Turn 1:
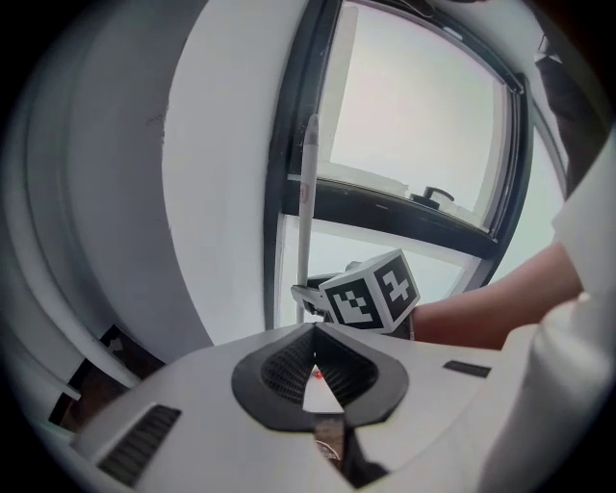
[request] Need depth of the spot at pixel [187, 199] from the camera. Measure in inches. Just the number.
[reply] 4.2
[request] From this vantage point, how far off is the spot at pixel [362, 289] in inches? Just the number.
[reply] 4.5
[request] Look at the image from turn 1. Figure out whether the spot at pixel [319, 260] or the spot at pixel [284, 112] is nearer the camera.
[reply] spot at pixel [284, 112]
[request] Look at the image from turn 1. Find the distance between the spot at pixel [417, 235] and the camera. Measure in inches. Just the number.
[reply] 15.4
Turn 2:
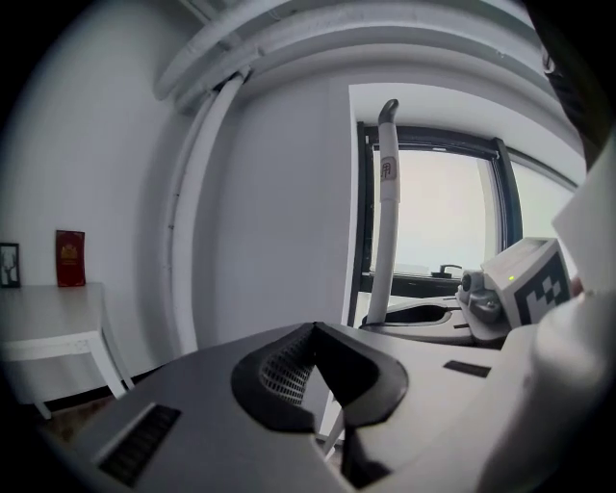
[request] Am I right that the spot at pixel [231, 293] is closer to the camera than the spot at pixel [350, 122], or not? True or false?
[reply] false
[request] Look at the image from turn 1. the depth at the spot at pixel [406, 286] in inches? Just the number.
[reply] 4.8
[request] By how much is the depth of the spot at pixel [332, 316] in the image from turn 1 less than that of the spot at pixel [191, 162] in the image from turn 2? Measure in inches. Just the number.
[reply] 13.3
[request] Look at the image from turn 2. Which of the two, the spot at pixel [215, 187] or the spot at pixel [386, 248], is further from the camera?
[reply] spot at pixel [215, 187]
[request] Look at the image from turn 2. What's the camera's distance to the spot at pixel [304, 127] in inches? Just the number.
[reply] 20.5
